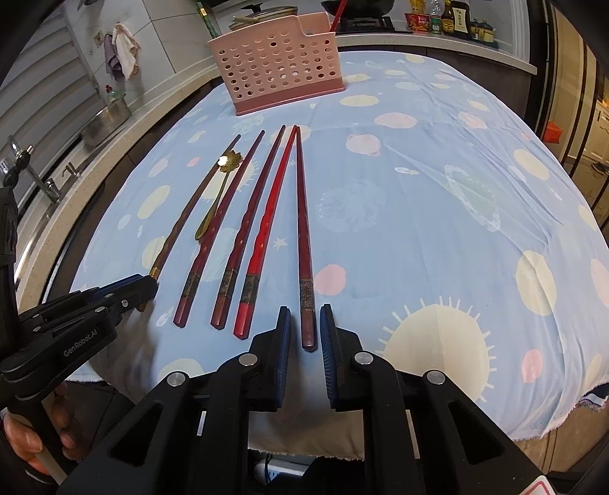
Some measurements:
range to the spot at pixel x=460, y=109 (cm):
22.5
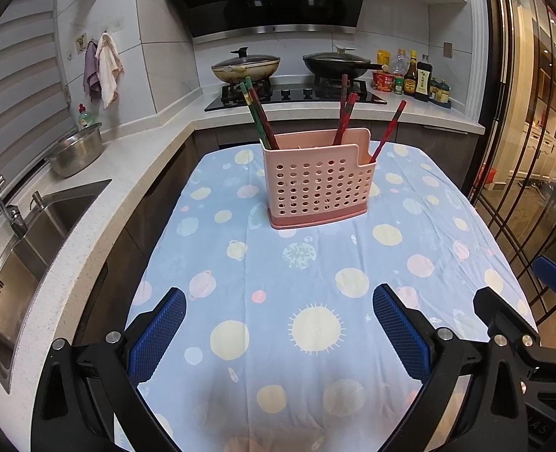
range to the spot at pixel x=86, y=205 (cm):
40.8
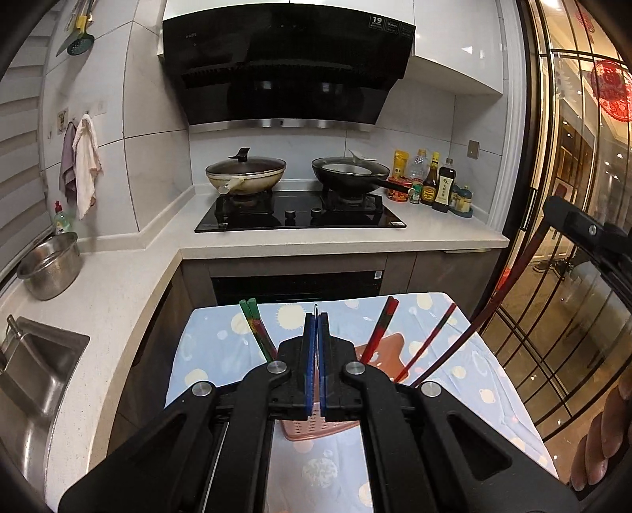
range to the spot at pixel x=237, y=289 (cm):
78.9
